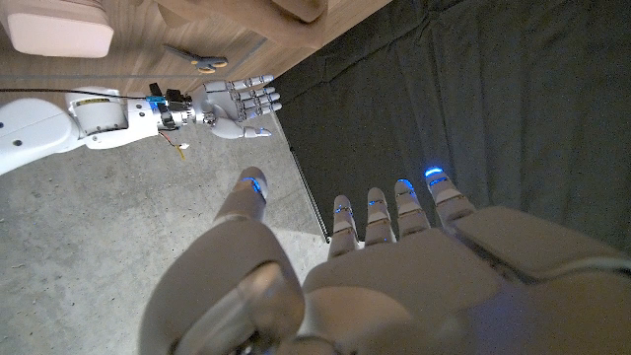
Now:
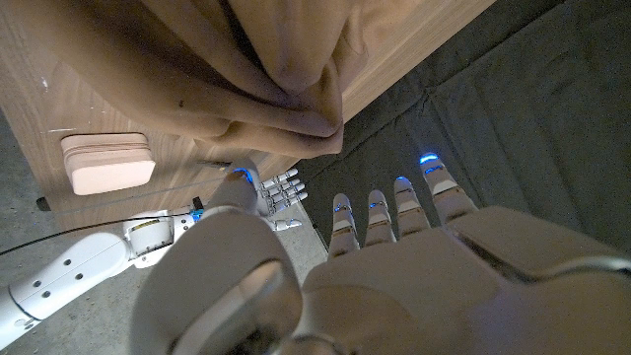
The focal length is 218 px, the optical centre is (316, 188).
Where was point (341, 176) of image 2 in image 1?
[325, 99]
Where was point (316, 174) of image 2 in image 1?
[297, 94]
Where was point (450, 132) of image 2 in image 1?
[440, 70]
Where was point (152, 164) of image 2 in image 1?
[109, 32]
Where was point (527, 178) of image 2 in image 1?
[494, 130]
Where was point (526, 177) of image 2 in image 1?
[493, 129]
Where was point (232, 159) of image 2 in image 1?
[206, 53]
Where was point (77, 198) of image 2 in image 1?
[18, 58]
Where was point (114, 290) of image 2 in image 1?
[80, 176]
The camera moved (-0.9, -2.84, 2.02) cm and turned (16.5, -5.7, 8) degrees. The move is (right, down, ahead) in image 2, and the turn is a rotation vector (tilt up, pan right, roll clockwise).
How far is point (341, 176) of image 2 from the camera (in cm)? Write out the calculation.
In image 1: (325, 99)
Lens distortion: small, but non-square pixels can throw off triangulation
Estimated depth ≈ 99.0 cm
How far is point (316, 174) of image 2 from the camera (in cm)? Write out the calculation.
In image 1: (297, 94)
Lens distortion: small, but non-square pixels can throw off triangulation
Estimated depth ≈ 107.8 cm
